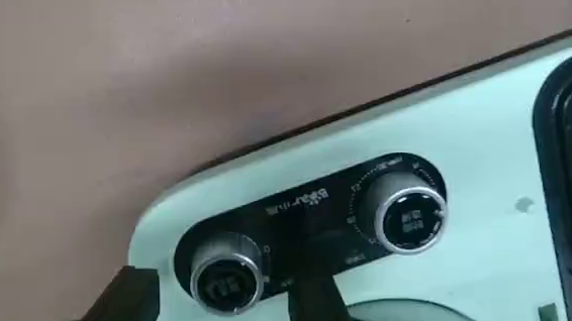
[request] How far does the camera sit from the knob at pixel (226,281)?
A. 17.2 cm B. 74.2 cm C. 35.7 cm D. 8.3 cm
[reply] A
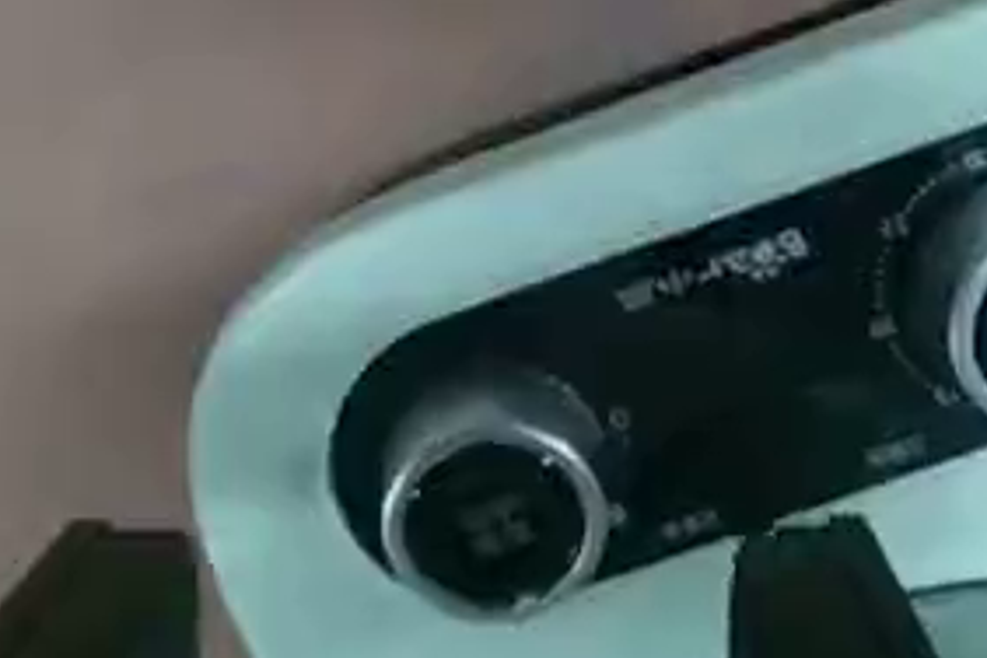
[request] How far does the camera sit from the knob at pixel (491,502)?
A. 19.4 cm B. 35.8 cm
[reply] A
